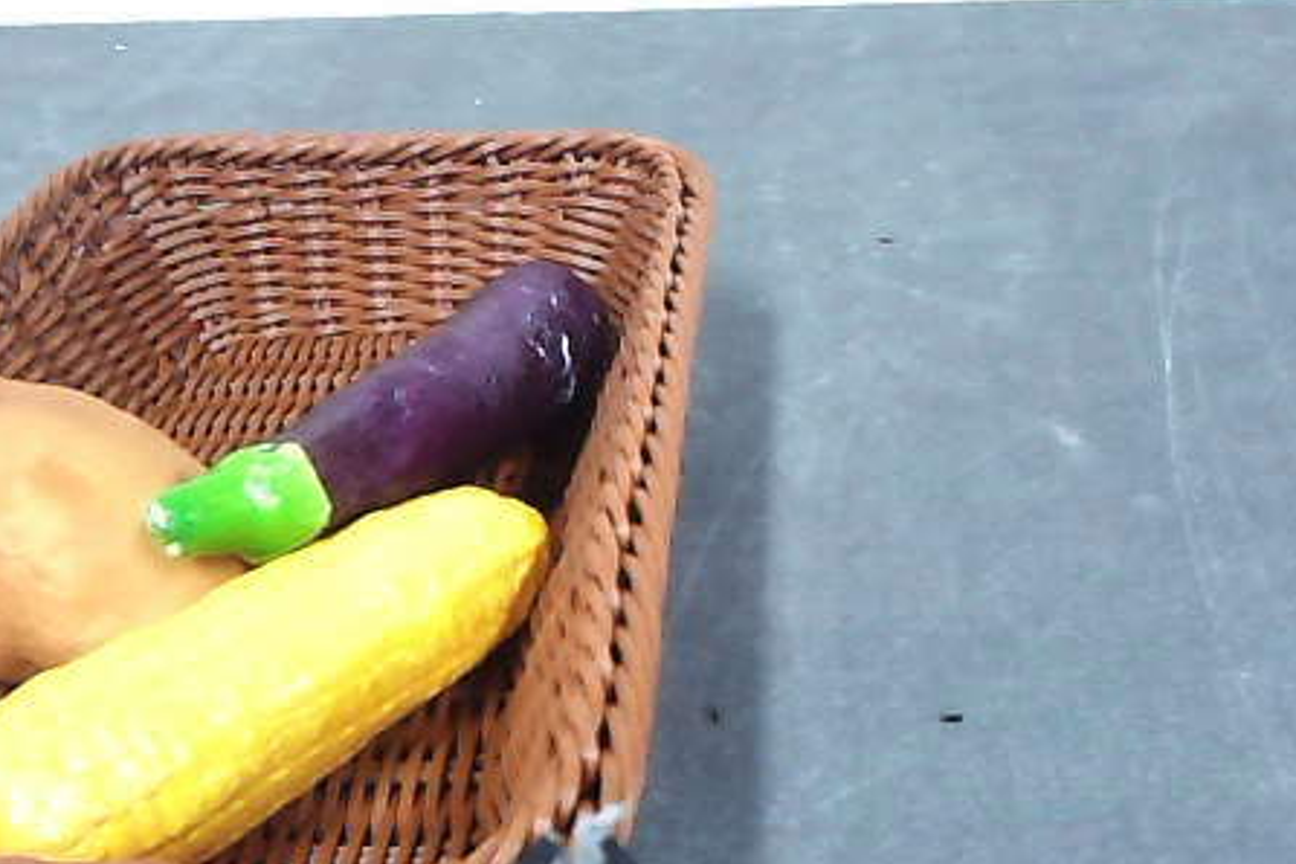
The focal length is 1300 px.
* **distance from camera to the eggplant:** 0.31 metres
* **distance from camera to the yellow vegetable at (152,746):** 0.22 metres
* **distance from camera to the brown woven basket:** 0.40 metres
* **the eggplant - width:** 0.03 metres
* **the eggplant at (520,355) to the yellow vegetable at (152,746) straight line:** 0.14 metres
